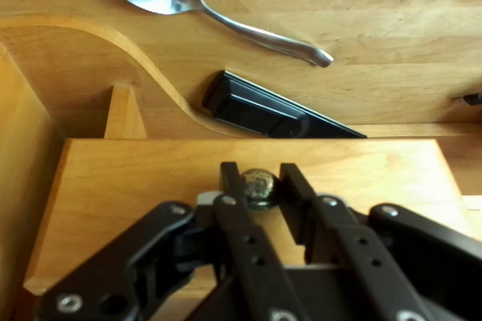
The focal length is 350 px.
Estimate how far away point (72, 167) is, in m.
0.188
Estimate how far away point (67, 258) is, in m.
0.158
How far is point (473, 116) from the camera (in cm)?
41.7
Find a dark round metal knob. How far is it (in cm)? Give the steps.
Location: (259, 180)
Opposite edges: (257, 168), (265, 209)
Apparent size = √((265 − 257)² + (209 − 168)²) = 42 px
Physical size ≈ 2.0 cm
Depth = focal length × physical size ÷ apparent size = 350 × 2.0 ÷ 42 = 16.7 cm
